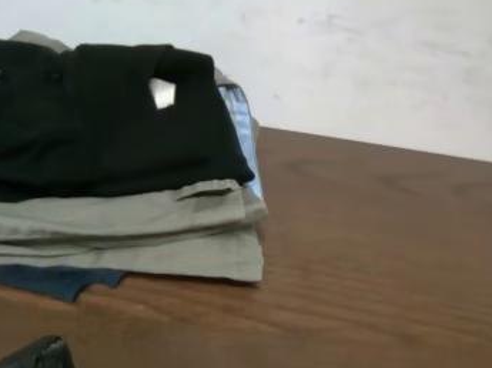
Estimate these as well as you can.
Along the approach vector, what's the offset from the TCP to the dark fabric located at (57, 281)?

18.6 centimetres

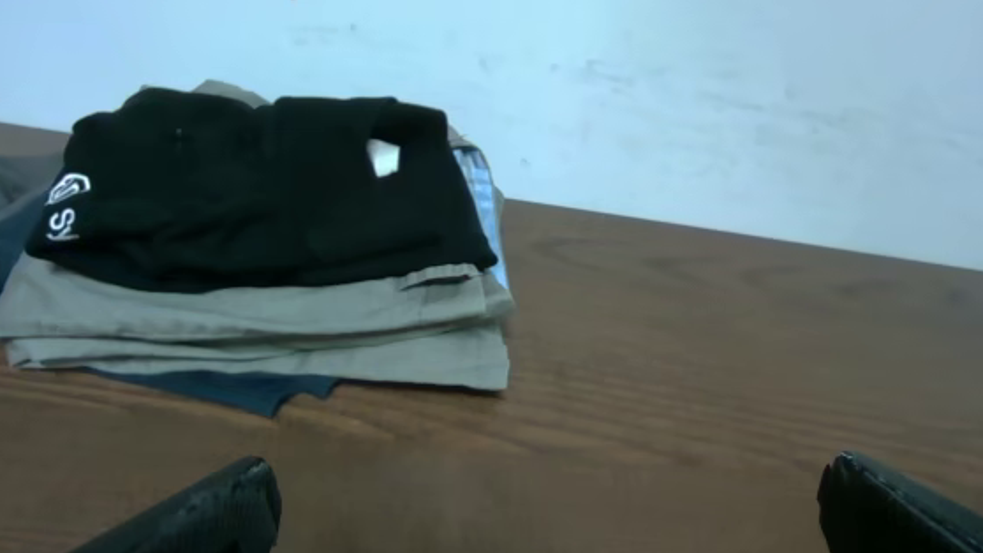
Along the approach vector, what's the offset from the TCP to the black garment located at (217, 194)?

23.5 centimetres

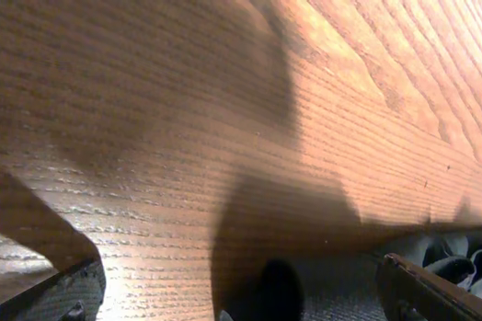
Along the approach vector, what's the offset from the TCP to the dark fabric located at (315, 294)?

1.1 centimetres

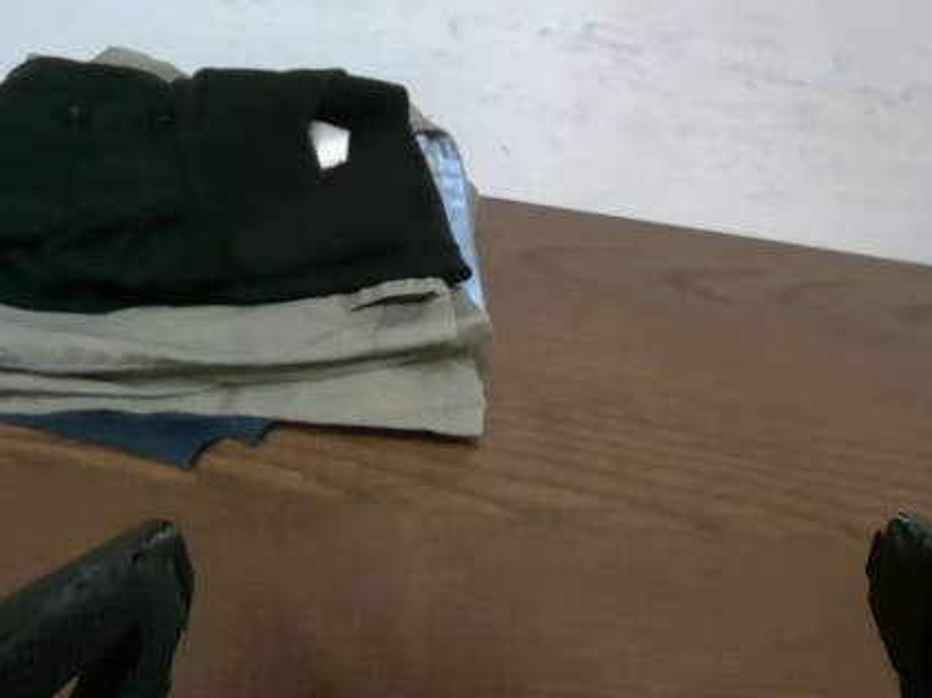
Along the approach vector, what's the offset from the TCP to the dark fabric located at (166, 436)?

18.6 centimetres

